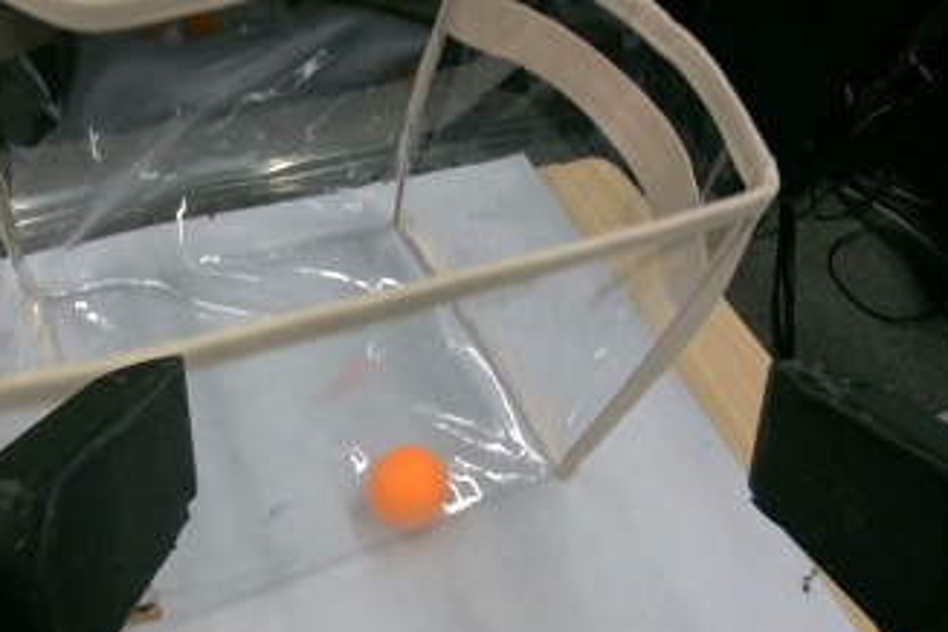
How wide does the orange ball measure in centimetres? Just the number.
3.9
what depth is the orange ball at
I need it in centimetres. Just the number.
31.0
